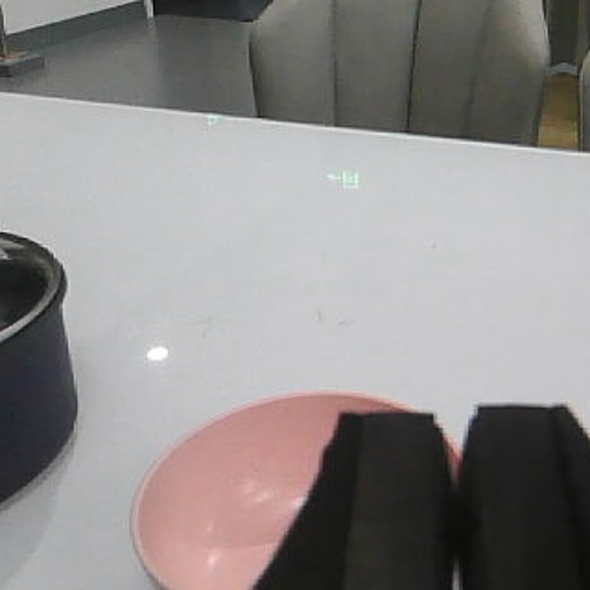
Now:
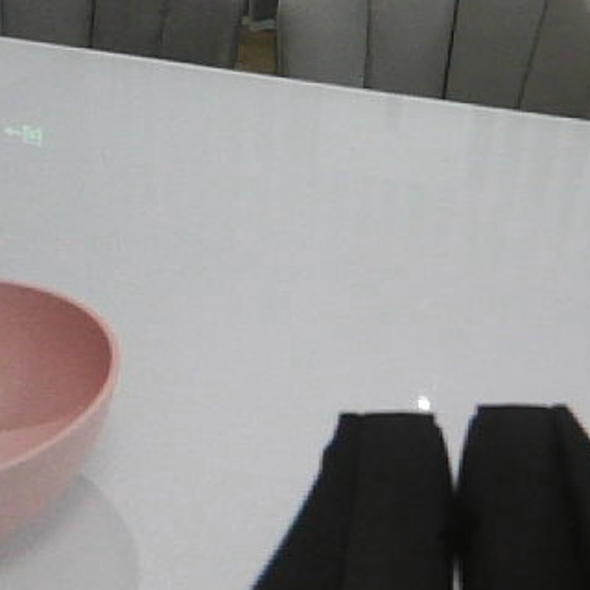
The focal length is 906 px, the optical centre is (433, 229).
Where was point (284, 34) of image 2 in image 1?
[587, 97]
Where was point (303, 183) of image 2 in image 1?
out of view
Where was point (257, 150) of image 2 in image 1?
[568, 236]
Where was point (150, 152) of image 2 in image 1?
[471, 241]
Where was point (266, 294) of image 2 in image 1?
[586, 396]
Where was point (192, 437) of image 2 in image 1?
hidden
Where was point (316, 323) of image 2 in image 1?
out of view
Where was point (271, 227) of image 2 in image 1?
[587, 322]
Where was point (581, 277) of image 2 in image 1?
out of view
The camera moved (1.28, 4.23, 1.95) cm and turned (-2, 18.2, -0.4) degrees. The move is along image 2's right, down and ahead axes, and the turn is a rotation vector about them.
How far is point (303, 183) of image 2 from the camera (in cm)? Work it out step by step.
In image 1: out of view, so can't triangulate
Estimated depth ≈ 66.5 cm
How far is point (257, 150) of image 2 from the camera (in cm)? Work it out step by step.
In image 1: (568, 236)
Lens distortion: small
Without the rotation = (568, 236) rotated by (2, -18.2, 0.4) degrees = (278, 204)
Shift in y = 204 − 150 = 54 px
Pixels from centre = 204 − 229 = -25 px
Depth = (focal length × move down − pixels from centre × move ahead) ÷ shift = (906 × 4.23 − (-25) × 1.95) ÷ 54 = (3832.38 − (-48.75)) ÷ 54 = 3881.13 ÷ 54 = 71.9 cm
